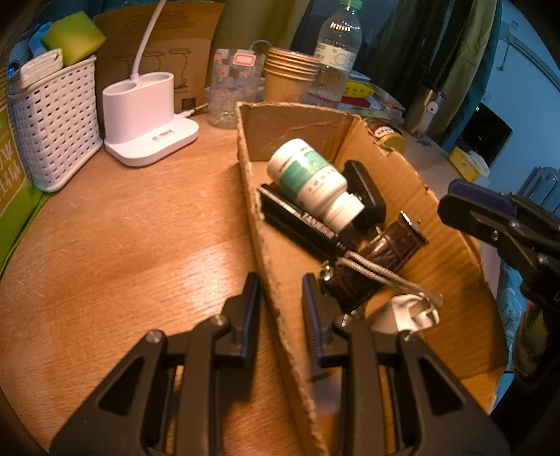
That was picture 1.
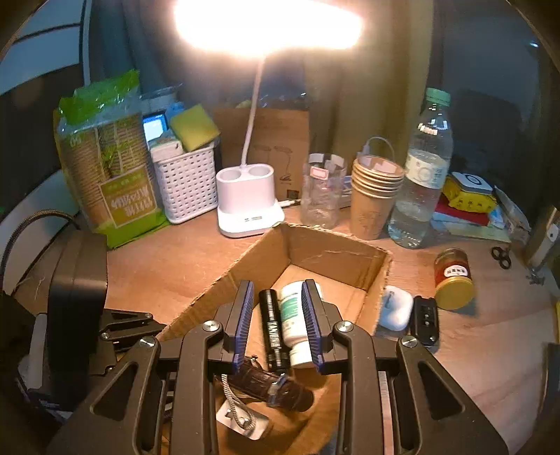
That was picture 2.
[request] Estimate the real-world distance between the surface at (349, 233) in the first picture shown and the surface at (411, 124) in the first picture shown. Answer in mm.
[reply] 505 millimetres
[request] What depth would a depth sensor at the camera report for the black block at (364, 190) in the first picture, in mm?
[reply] 166 millimetres
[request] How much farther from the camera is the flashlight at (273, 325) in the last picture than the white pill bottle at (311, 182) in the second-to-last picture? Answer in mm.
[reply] 40 millimetres
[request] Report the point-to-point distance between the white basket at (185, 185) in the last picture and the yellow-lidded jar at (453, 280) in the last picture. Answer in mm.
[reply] 386 millimetres
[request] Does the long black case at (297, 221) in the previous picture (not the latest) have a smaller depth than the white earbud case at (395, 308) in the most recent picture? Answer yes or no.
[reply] Yes
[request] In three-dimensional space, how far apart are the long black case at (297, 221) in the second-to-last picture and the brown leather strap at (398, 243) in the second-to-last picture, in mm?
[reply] 70 millimetres
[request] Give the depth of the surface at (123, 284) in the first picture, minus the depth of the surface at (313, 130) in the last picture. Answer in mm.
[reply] -255 millimetres
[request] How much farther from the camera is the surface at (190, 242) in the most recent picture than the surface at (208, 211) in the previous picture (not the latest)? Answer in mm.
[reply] 146 millimetres
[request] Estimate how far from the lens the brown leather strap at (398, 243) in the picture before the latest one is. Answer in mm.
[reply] 98 millimetres
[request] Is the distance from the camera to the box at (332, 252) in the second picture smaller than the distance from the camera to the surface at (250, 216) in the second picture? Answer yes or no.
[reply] Yes
